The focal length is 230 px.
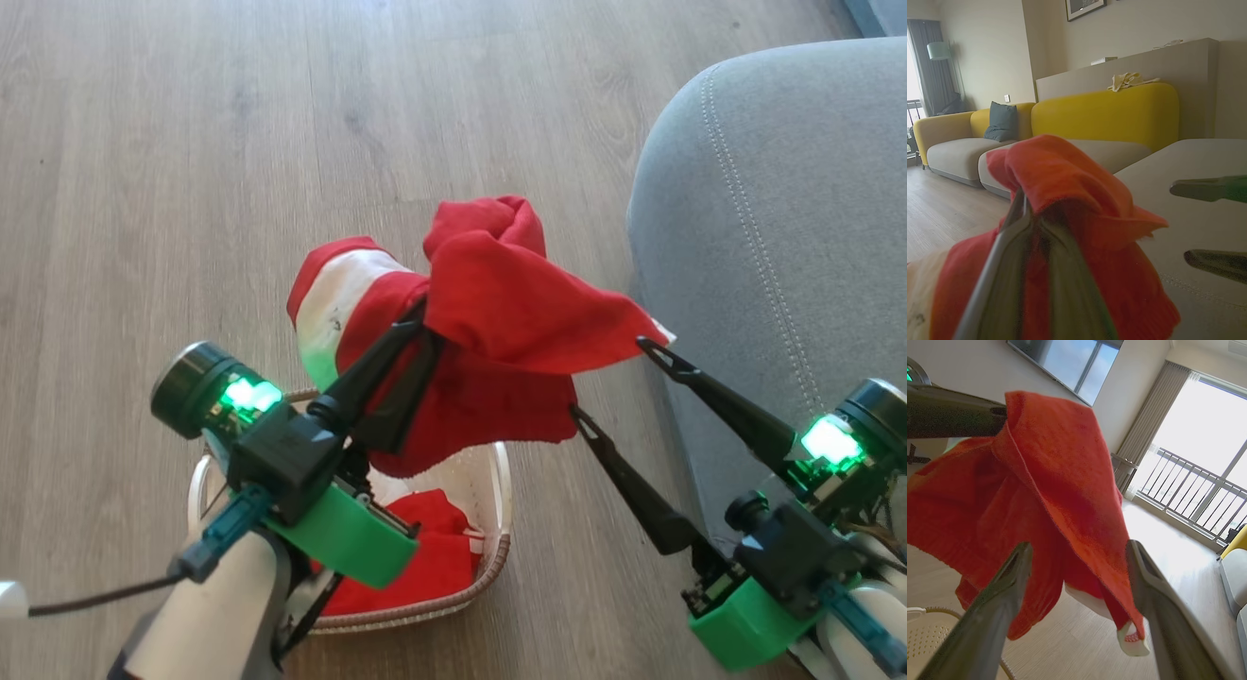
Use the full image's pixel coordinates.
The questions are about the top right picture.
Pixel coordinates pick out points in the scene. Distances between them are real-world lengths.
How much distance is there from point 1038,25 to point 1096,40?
2.310 feet

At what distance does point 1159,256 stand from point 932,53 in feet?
12.40

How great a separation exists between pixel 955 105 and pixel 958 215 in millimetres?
2397

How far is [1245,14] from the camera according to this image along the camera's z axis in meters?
1.47

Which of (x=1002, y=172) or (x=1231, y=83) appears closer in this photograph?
(x=1002, y=172)

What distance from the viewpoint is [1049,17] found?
2.42m

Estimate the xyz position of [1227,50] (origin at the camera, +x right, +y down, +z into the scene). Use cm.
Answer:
(96.3, -76.9, 157.7)

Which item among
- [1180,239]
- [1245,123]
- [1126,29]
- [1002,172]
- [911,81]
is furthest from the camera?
[911,81]

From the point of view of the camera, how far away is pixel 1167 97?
138.3cm

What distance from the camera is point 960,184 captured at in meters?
2.11

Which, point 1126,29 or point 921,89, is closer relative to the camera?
point 1126,29

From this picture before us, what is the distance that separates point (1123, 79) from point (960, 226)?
135.1cm

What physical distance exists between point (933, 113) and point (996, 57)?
1.46 m

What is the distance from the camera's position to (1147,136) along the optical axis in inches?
54.52

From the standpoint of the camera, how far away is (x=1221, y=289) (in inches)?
15.31

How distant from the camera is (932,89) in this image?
10.540 ft

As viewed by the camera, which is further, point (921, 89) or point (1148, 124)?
point (921, 89)

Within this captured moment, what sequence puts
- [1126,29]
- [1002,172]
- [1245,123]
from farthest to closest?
[1126,29] → [1245,123] → [1002,172]

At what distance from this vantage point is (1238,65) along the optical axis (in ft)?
5.12

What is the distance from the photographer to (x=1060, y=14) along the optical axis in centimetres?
233.7

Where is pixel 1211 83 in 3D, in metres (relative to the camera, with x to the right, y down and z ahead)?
(0.811, -0.524, 1.501)

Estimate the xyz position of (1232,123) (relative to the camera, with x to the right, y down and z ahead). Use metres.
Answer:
(1.011, -0.308, 1.640)

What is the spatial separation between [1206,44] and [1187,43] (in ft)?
0.32
